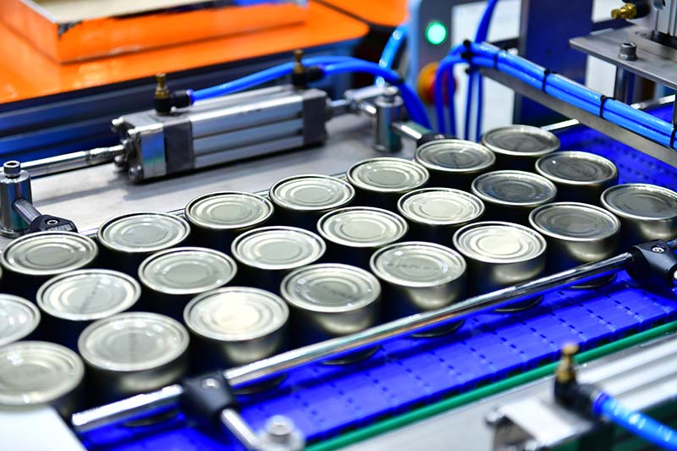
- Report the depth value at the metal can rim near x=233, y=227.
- Roughly 1.322 meters.
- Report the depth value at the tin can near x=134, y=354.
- Roughly 1.158 meters.
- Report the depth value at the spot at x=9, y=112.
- Roughly 1.679 meters.
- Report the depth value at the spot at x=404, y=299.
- Roughly 1.228 meters.
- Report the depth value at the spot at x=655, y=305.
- Roughly 1.283 meters.
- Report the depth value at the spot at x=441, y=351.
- Roughly 1.226 meters.
